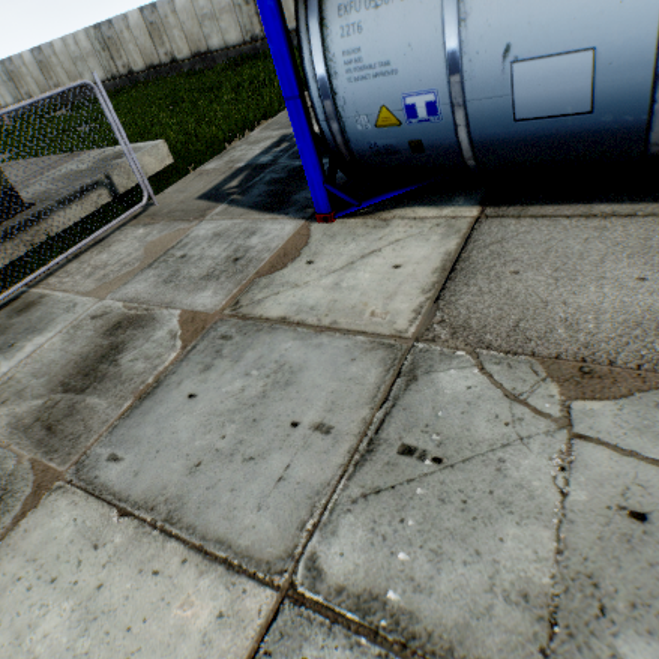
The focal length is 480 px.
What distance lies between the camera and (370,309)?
4.26m

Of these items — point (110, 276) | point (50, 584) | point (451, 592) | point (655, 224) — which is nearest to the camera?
point (451, 592)

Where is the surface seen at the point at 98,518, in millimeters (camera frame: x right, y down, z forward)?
(-1536, 1239, 3186)

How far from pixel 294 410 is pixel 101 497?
1.46m

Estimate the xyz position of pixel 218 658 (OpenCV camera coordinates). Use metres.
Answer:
(-0.54, 1.56, 2.38)

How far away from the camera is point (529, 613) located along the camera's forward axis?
2245mm

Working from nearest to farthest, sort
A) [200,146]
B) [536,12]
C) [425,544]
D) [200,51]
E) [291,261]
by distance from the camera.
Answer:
[425,544]
[536,12]
[291,261]
[200,146]
[200,51]

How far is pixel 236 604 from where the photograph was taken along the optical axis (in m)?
2.56

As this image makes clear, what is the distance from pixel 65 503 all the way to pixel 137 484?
538 mm

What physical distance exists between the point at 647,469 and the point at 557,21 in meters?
3.25

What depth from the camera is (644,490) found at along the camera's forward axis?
8.33ft

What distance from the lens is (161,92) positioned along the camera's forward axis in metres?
20.4

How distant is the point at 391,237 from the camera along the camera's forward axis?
17.0 ft

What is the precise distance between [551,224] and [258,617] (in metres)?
4.07

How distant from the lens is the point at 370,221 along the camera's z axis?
561cm

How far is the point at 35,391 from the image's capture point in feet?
14.9

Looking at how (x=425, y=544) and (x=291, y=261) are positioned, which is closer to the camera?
(x=425, y=544)

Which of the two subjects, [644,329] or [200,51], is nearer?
[644,329]

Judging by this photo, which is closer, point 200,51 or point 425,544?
point 425,544

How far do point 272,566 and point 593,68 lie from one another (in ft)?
13.8

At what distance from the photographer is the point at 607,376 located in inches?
123

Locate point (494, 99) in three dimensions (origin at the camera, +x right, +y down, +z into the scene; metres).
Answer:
(1.45, -2.04, 4.20)

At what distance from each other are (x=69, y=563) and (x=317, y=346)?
225 cm
